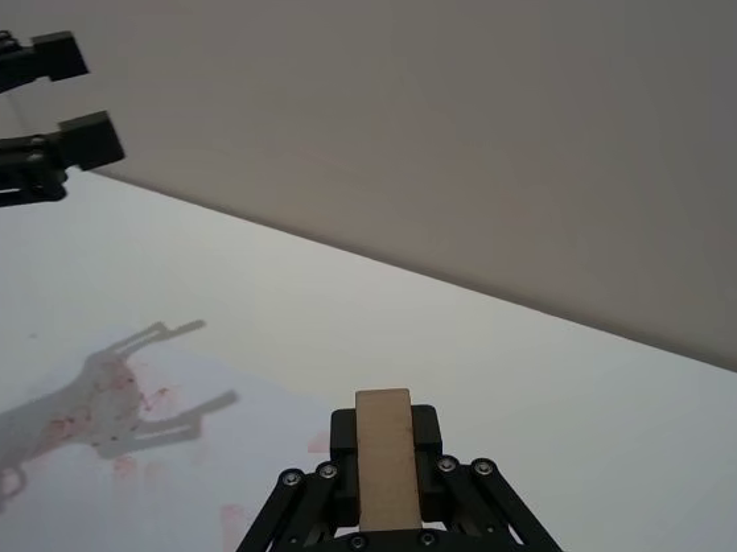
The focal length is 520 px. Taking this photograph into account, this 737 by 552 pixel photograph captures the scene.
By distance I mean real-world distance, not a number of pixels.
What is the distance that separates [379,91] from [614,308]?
8.84 inches

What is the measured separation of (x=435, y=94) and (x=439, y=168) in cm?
5.3

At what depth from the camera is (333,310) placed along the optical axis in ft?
1.319

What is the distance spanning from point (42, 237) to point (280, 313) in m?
0.283

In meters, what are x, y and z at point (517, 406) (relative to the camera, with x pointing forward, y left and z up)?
(0.324, -0.093, -0.082)

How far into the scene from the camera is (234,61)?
1.380 ft

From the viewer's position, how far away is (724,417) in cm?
30.6

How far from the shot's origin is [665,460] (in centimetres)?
28.9

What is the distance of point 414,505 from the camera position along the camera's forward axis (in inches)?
5.48

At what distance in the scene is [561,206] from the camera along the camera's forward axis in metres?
0.343

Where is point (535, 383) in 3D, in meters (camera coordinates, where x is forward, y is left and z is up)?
(0.337, -0.109, -0.070)

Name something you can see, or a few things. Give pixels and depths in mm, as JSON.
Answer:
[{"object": "paper", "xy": [120, 400], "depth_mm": 344}, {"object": "stamp", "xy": [385, 474], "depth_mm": 145}]

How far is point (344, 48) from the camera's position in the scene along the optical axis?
362 mm

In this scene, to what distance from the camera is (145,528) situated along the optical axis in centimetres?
27.3

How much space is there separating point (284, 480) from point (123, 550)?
18.3 centimetres

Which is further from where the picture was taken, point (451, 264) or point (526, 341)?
point (451, 264)

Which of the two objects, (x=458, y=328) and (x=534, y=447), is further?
(x=458, y=328)

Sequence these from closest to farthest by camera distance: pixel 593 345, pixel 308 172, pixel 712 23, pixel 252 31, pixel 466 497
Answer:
pixel 466 497, pixel 712 23, pixel 593 345, pixel 252 31, pixel 308 172
